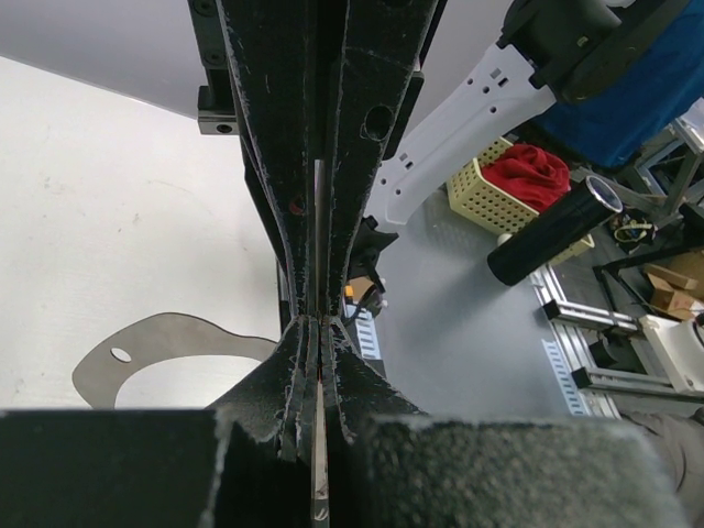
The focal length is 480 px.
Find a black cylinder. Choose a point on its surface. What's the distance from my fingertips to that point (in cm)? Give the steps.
Where the fingertips would meet: at (320, 327), depth ≈ 14.9 cm
Black cylinder: at (589, 204), depth ≈ 68.5 cm
Ahead = object depth − fingertip depth = 68.5 − 14.9 = 53.6 cm
Right of the fingertips ≈ 38.2 cm
Down from the fingertips ≈ -11.0 cm
Straight-line distance = √(ahead² + right² + down²) = √(53.6² + 38.2² + (-11.0)²) = 66.7 cm
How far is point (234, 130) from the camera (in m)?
0.192
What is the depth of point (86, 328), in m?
0.436
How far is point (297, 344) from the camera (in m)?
0.115
